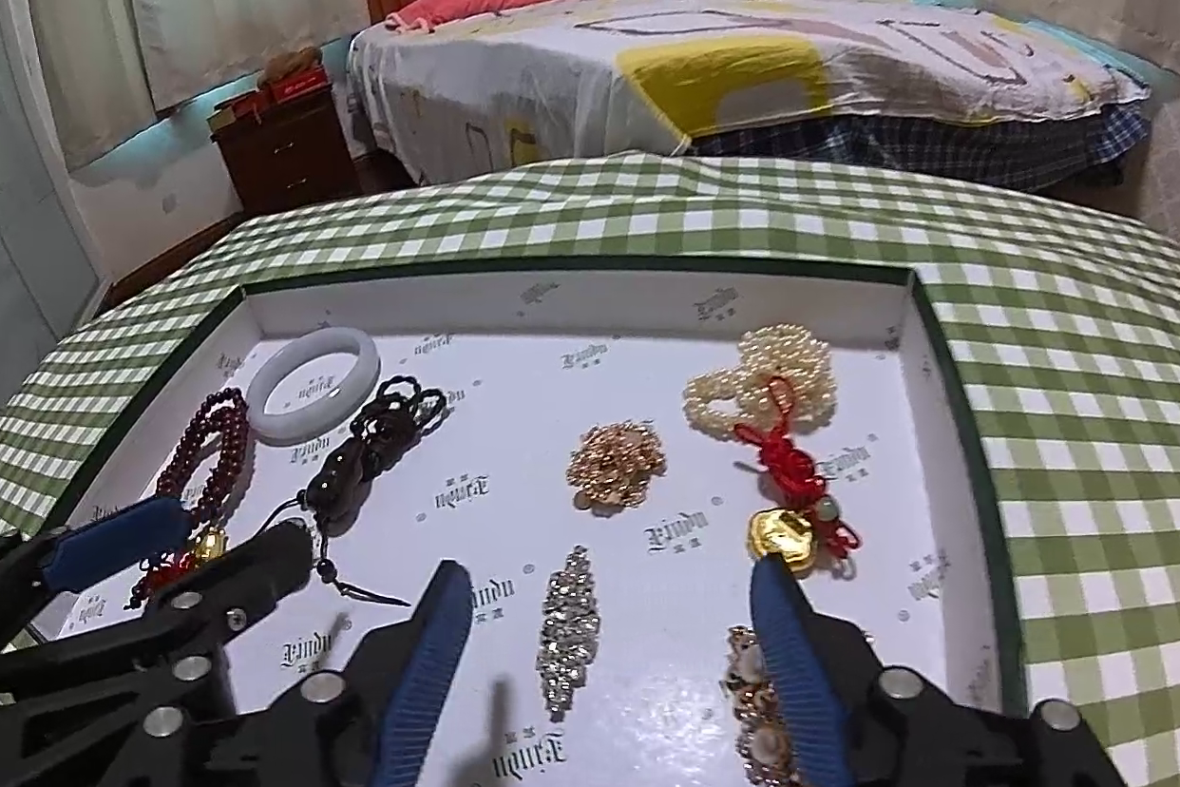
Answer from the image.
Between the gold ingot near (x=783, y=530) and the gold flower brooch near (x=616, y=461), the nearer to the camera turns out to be the gold ingot.
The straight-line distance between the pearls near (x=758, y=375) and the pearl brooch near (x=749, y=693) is 100 millimetres.
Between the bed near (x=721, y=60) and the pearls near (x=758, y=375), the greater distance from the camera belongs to the bed.
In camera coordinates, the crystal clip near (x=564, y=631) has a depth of 148 millimetres.
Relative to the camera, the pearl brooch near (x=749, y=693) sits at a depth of 125 millimetres.
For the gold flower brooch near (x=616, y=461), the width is 32 millimetres.
